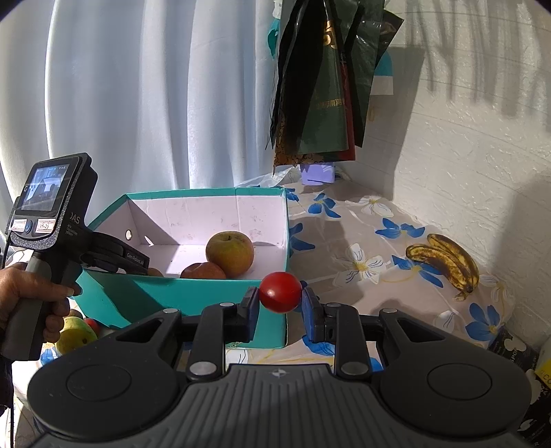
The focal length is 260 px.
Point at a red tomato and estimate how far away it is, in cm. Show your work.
Pixel: (280, 288)
Opposite edges: (280, 272), (280, 313)
Span in pixels = 313 − 272 = 41 px
True span ≈ 2.2 cm
Depth = focal length × true span ÷ span in pixels = 260 × 2.2 ÷ 41 = 14.0 cm
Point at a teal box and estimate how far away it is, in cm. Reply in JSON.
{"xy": [171, 226], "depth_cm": 43.2}
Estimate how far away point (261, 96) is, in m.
0.568
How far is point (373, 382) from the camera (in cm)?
5.2
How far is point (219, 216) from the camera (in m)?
0.421
